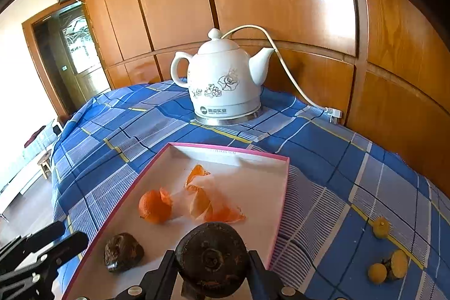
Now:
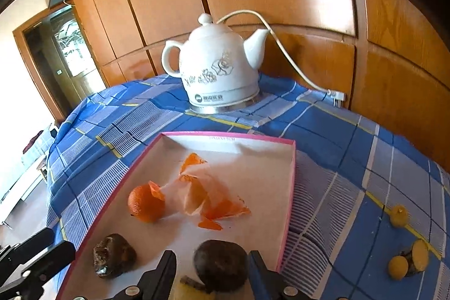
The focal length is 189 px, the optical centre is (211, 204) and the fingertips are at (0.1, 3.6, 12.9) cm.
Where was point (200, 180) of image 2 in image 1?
[205, 189]
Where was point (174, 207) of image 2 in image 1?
[180, 211]
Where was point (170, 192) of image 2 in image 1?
[178, 199]
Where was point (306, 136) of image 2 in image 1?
[300, 152]
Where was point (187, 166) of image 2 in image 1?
[193, 176]
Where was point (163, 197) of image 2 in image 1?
[171, 202]
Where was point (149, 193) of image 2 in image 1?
[159, 198]
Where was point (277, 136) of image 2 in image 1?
[273, 152]
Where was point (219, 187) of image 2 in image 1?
[221, 196]
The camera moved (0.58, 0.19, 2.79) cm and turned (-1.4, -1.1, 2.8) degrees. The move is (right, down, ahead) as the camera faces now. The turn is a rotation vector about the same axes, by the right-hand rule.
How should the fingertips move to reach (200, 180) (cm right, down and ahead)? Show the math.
Same point in image 1: (205, 189)
Lens distortion: small
Without the rotation = (205, 189) rotated by (1.4, 1.1, -2.8) degrees = (208, 185)
Shift in x = 208 - 200 = 8 px, too small to triangulate
Estimated depth ≈ 14.9 cm
Right of the camera = (x - centre x) × depth / focal length = (200 - 211) × 14.9 / 189 = -0.9 cm
Down from the camera = (y - centre y) × depth / focal length = (180 - 204) × 14.9 / 189 = -1.9 cm
From the fingertips = (right, down, depth) - fingertips = (-0.9, -1.9, 14.9) - (0.1, 3.6, 12.9) = (-1.0, -5.5, 2.0) cm
Between the fingers? no
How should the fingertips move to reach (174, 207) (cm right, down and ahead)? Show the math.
Same point in image 1: (180, 211)
Lens distortion: small
Without the rotation = (180, 211) rotated by (1.4, 1.1, -2.8) degrees = (184, 208)
Shift in x = 184 - 174 = 10 px
Pixels from centre = 184 - 211 = -27 px
Depth = (focal length × move right - pixels from centre × move ahead) / shift = (189 × 0.58 - (-27) × 2.79) / 10 = (109.62 - (-75.33)) / 10 = 184.95 / 10 = 18.5 cm
Right of the camera = (x - centre x) × depth / focal length = (174 - 211) × 18.5 / 189 = -3.6 cm
Down from the camera = (y - centre y) × depth / focal length = (207 - 204) × 18.5 / 189 = 0.3 cm
From the fingertips = (right, down, depth) - fingertips = (-3.6, 0.3, 18.5) - (0.1, 3.6, 12.9) = (-3.7, -3.3, 5.6) cm
Between the fingers? no
